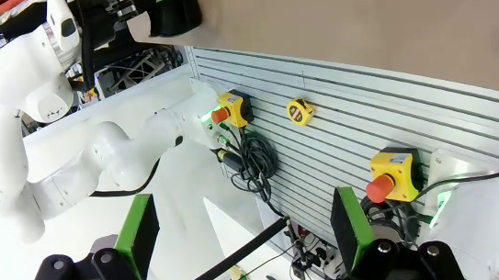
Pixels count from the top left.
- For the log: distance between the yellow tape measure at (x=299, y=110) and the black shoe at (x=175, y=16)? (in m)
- About 0.327 m
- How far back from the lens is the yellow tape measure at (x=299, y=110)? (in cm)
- About 71.4 cm
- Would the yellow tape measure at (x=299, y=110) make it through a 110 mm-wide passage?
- Yes
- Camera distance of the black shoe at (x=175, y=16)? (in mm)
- About 591 mm
